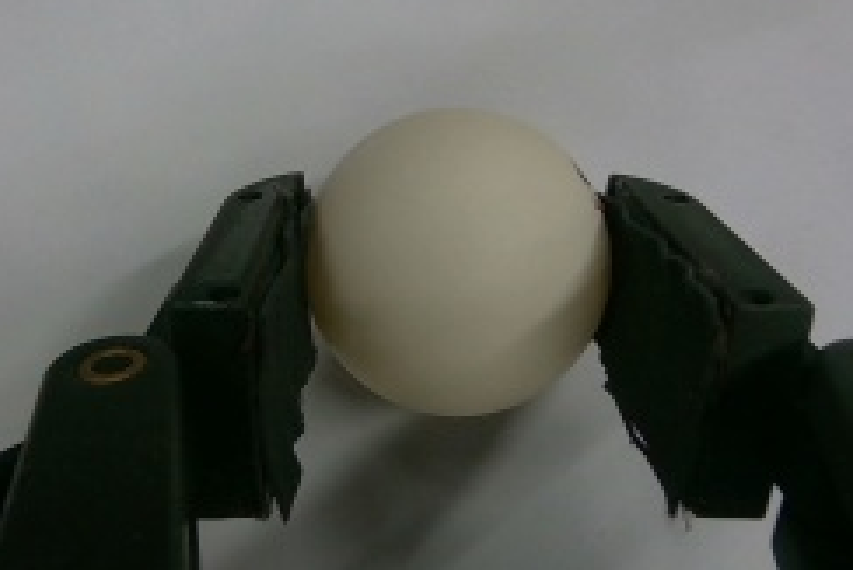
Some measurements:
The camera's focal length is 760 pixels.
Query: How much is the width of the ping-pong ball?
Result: 0.031 m.
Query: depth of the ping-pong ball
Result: 0.072 m.
